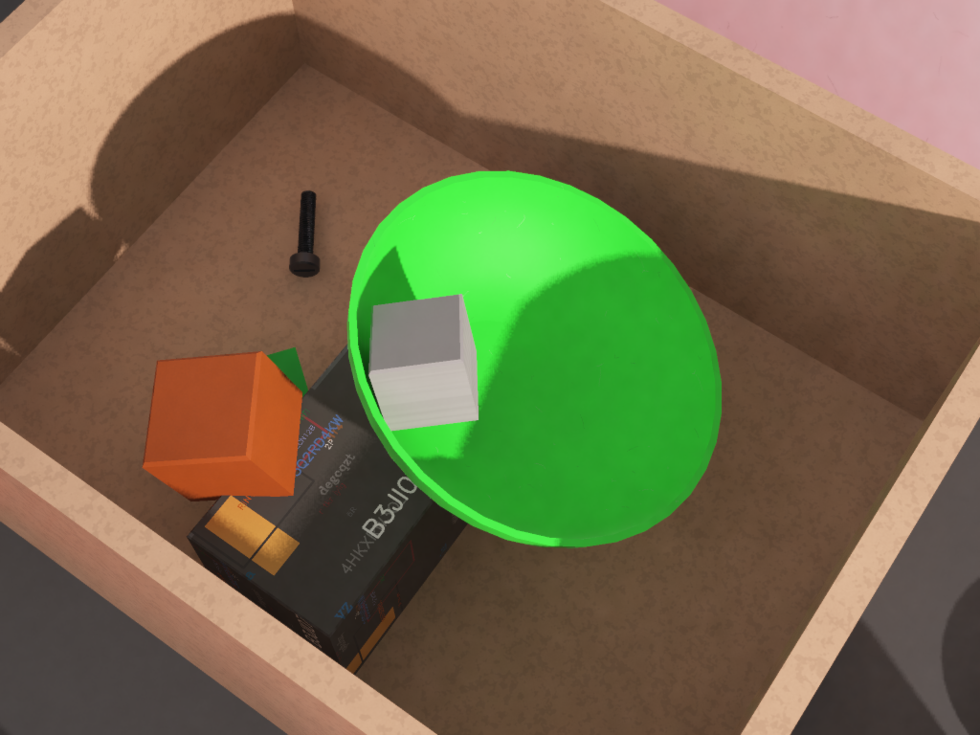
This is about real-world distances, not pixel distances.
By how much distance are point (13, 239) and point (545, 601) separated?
28.7 centimetres

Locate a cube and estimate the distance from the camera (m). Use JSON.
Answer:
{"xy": [223, 427], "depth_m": 0.536}

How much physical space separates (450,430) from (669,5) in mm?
935

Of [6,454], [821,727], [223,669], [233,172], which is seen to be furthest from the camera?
[233,172]

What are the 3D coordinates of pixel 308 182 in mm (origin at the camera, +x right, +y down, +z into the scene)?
(-94, -96, 726)

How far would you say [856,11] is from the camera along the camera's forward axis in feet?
3.79

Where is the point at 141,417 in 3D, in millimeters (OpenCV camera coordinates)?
(-167, 24, 667)

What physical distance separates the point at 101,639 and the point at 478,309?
226mm

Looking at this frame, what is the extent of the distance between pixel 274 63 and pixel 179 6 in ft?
0.33

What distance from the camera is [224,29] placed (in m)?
0.68

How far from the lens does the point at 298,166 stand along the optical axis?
0.73m

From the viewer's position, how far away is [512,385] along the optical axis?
0.58 metres

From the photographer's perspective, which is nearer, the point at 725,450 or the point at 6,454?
the point at 6,454

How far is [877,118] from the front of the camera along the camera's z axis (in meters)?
0.54

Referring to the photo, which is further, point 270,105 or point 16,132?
point 270,105

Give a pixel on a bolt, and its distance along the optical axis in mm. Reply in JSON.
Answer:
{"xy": [305, 245], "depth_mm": 696}

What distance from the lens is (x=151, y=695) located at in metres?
0.61

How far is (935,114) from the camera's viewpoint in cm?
114.5

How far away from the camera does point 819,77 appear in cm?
124.9
